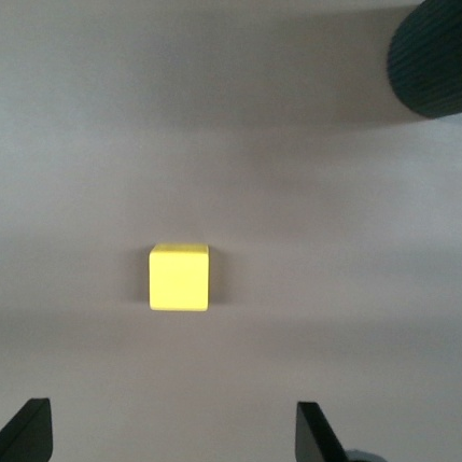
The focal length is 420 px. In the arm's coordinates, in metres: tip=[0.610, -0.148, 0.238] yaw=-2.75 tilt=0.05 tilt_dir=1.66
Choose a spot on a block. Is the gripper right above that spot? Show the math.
Block: pixel (179, 277)
Where the gripper would land: (193, 293)
Offset right in the picture ≈ -0.011 m
Offset up in the picture ≈ 0.014 m
Picture right, in the arm's axes = (cos(yaw), sin(yaw)) = (cos(-2.75), sin(-2.75)) = (-0.924, -0.382)
Picture up, in the arm's axes = (-sin(yaw), cos(yaw)) = (0.382, -0.924)
Move = offset right × picture right + offset up × picture up = -0.011 × (-0.924, -0.382) + 0.014 × (0.382, -0.924) = (0.016, -0.009) m
Goal = tip + move = (0.610, -0.148) + (0.016, -0.009) = (0.626, -0.157) m
Distance to move = √(0.016² + (-0.009)²) = 0.018 m
Lined up (within 0.02 m)? 0.018 < 0.02, so yes
